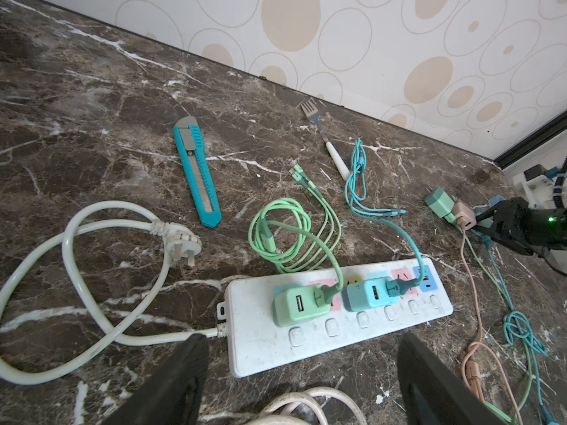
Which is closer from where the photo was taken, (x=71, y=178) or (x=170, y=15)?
(x=71, y=178)

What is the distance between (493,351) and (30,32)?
776 millimetres

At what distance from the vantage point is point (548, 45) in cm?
45.5

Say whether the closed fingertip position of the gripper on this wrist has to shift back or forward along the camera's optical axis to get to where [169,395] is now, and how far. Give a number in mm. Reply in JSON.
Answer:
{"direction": "back", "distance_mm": 23}

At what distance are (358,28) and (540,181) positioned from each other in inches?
16.45

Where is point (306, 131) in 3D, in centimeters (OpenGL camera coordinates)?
(4.3, 13.9, -43.6)

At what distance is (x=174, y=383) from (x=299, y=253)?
245mm

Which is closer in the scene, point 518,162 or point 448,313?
point 448,313

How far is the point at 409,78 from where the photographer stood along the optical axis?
51.4 centimetres

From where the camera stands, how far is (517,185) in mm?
417

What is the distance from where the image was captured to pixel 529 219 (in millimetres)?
362

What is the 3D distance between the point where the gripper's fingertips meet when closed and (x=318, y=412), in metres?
0.18

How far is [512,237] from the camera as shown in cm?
36.9

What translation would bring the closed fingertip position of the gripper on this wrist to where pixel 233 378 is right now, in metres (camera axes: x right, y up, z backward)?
(-0.053, -0.095, -0.133)

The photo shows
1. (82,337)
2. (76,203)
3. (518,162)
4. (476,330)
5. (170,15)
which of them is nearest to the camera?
(82,337)

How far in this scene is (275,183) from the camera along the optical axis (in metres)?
0.35

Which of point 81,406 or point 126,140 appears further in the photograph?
point 126,140

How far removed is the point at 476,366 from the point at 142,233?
1.450ft

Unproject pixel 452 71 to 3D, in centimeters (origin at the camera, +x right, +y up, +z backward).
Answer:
(37.8, 29.4, -50.3)

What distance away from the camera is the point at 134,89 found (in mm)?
349

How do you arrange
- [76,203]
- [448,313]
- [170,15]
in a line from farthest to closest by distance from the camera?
1. [170,15]
2. [448,313]
3. [76,203]

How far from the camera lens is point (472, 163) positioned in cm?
61.7

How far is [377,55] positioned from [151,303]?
0.55 metres

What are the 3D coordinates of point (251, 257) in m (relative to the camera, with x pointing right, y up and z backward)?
(-0.037, -0.050, -0.289)

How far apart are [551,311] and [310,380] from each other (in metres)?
0.54

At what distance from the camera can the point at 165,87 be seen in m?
0.37

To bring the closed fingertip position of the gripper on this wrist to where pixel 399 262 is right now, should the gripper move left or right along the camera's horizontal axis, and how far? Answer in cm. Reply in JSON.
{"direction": "right", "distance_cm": 15.6}
